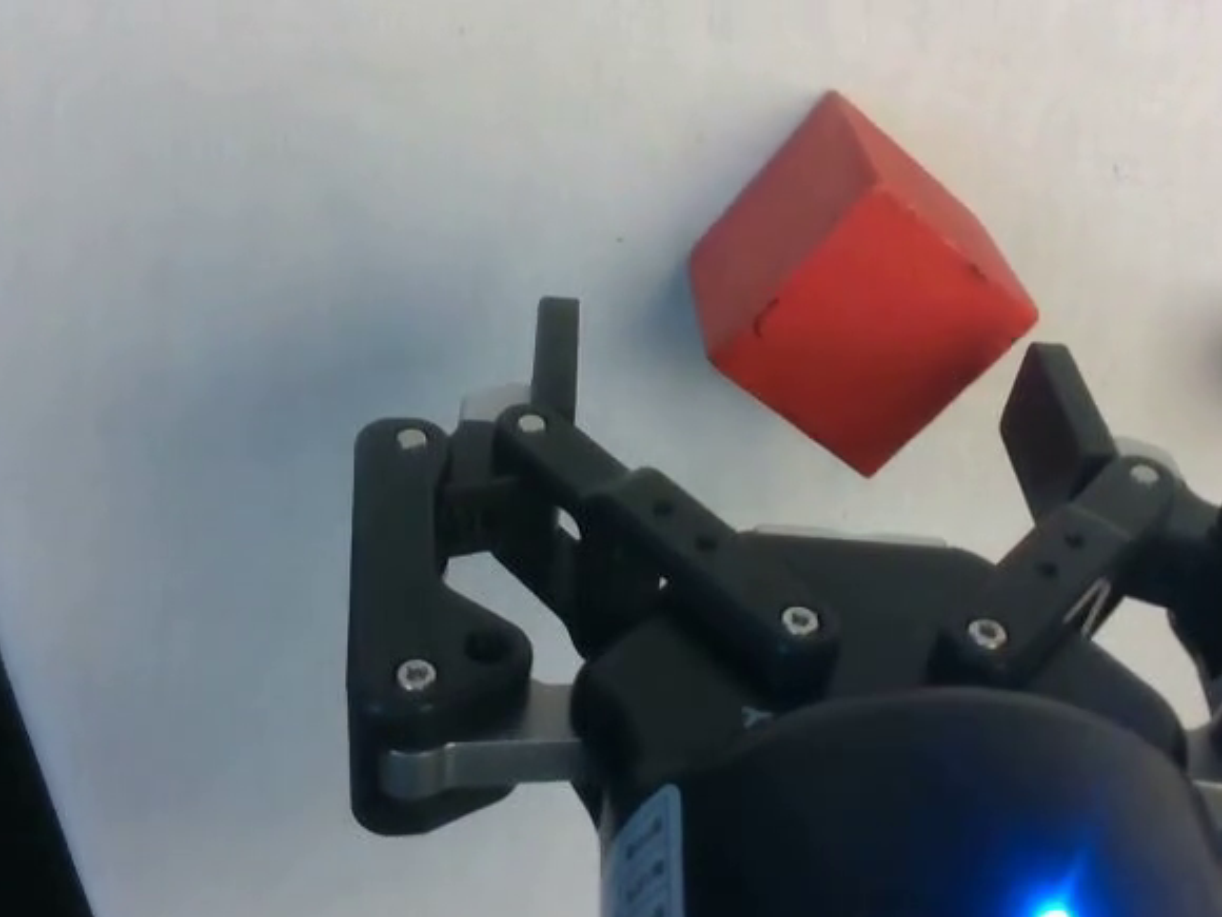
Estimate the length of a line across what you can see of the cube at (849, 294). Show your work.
True size ≈ 6.7 cm
Endpoints: (739, 195), (959, 392)
Size in pixels = √((959 − 739)² + (392 − 195)²) = 295 px
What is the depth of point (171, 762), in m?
0.389
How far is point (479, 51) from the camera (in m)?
0.271
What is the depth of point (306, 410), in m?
0.319
